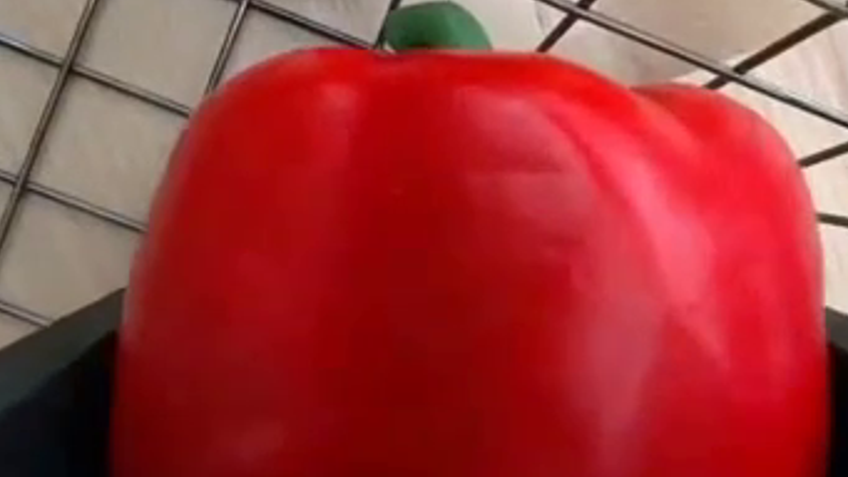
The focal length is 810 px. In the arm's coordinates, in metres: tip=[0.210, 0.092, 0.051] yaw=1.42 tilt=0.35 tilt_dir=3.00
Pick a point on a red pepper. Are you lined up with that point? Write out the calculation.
Red pepper: pixel (468, 341)
Where the gripper would land: (467, 316)
Offset right in the picture ≈ -0.004 m
Offset up in the picture ≈ 0.006 m, after correcting for the viewing angle (in raw pixels, the point is below the landing spot)
Picture right, in the arm's axes = (cos(yaw), sin(yaw)) = (cos(1.42), sin(1.42)) = (0.150, 0.989)
Picture up, in the arm's axes = (-sin(yaw), cos(yaw)) = (-0.989, 0.150)
Move = offset right · picture right + offset up · picture up = -0.004 · (0.150, 0.989) + 0.006 · (-0.989, 0.150) = (-0.007, -0.003) m
Goal = tip + move = (0.210, 0.092) + (-0.007, -0.003) = (0.203, 0.089) m
Length of the move = √((-0.007)² + (-0.003)²) = 0.008 m
Lined up (within 0.02 m)? 0.008 < 0.02, so yes
